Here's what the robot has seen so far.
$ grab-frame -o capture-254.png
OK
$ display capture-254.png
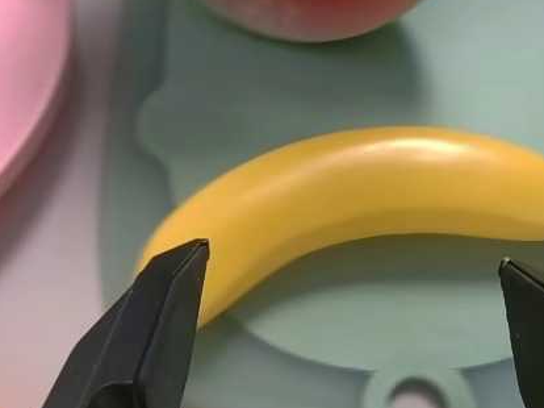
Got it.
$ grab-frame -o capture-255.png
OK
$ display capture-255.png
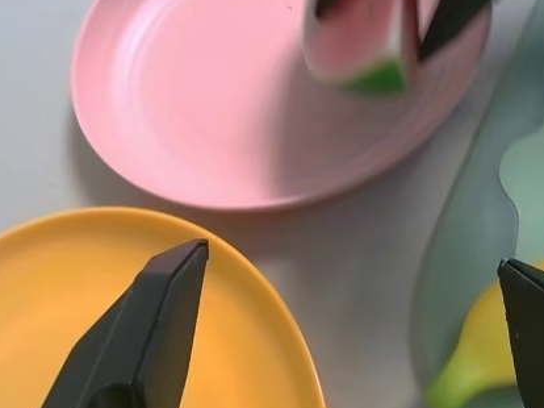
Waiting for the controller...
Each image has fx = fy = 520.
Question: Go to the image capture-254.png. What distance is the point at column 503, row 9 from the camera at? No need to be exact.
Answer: 23 centimetres from the camera.

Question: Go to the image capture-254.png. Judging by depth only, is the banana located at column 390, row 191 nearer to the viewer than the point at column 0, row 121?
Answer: yes

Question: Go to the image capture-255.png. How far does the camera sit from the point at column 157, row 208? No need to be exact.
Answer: Estimated at 25 centimetres.

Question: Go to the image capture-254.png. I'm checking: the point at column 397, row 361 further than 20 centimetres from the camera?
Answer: no

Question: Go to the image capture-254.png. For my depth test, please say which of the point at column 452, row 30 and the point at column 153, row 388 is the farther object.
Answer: The point at column 452, row 30, I'd say.

